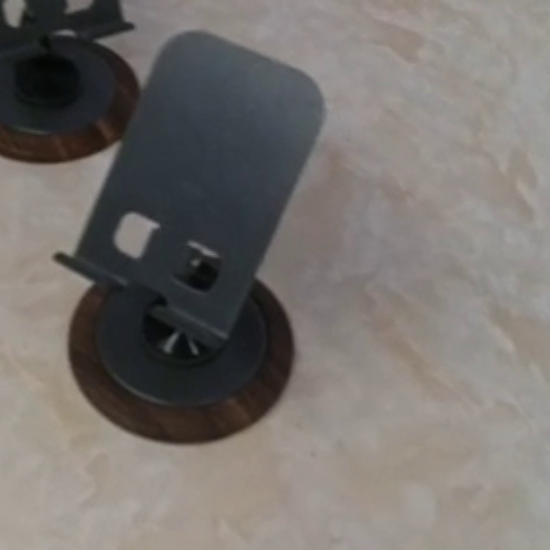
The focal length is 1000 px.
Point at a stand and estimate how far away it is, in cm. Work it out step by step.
Pixel: (162, 348)
Endpoints: (158, 440), (209, 36)
Size in the image = √((209 − 158)² + (440 − 36)²) = 407 px
Real size ≈ 15.6 cm
Depth = focal length × real size / size in the image = 1000 × 15.6 / 407 = 38.3 cm
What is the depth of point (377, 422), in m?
0.397
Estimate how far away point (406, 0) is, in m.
0.586
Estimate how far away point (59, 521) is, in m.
0.361
